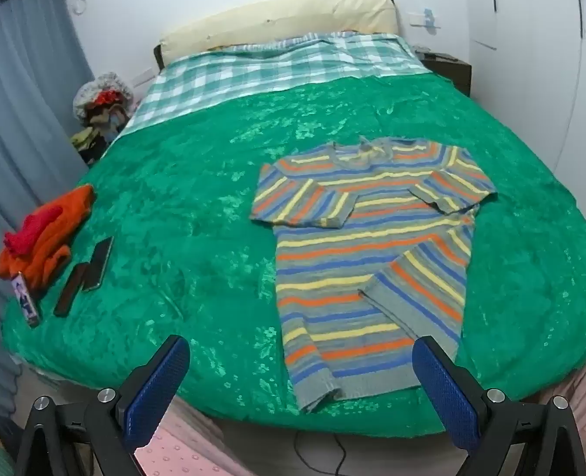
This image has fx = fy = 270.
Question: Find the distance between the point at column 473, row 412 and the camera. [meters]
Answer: I'd say 0.052 meters.

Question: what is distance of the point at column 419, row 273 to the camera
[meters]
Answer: Its depth is about 0.342 meters.

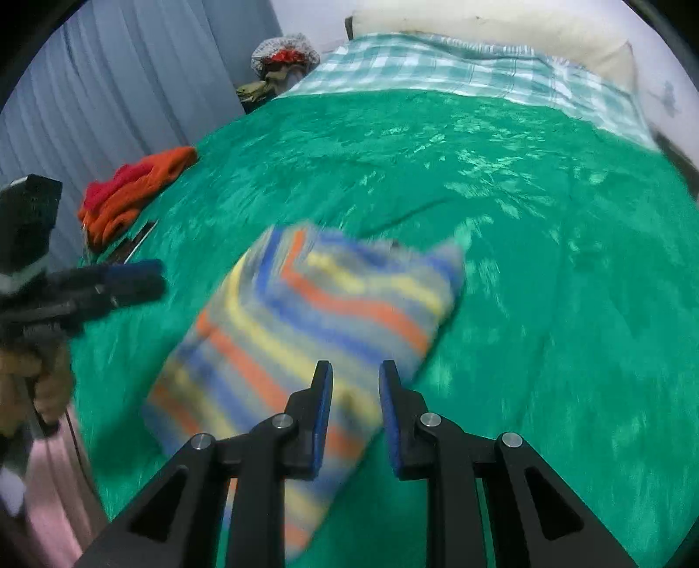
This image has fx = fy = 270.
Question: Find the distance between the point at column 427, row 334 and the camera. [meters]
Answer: I'd say 0.176 meters.

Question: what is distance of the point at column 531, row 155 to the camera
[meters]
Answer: Its depth is about 0.315 meters.

